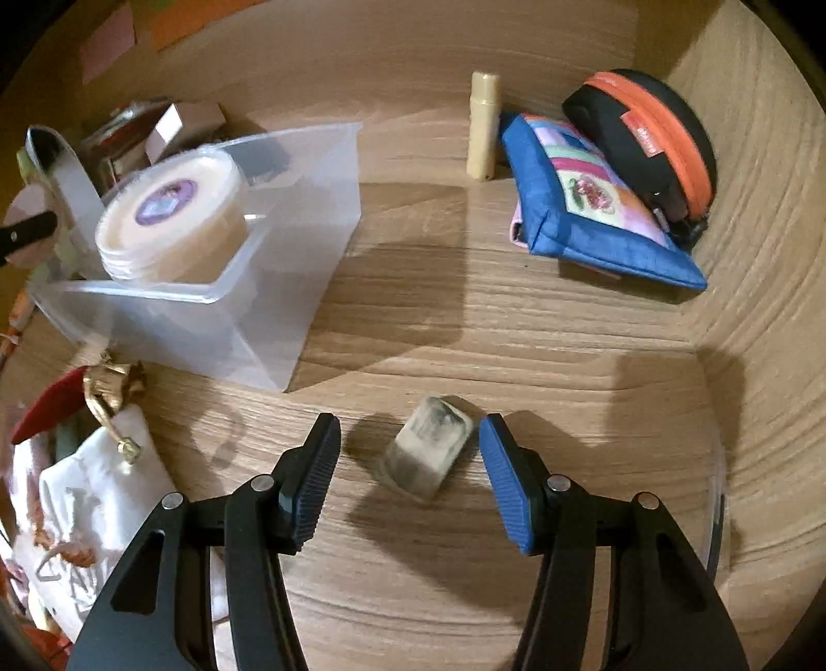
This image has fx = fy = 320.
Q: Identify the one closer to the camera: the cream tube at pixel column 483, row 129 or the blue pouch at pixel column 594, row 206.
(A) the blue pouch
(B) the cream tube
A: (A)
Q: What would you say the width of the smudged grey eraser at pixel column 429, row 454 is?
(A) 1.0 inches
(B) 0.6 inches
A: (A)
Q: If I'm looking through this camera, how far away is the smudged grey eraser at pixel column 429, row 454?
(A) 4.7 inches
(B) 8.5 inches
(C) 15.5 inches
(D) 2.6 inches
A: (A)
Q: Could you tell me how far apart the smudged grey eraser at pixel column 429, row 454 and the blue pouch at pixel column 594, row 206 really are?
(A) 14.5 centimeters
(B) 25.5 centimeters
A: (A)
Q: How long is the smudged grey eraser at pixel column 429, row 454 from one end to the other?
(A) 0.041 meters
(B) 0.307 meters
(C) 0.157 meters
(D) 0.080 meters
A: (A)
